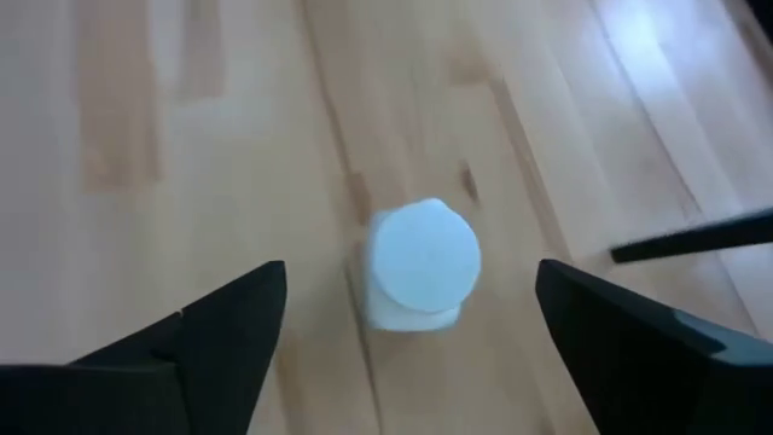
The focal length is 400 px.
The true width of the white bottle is 3.9 cm.
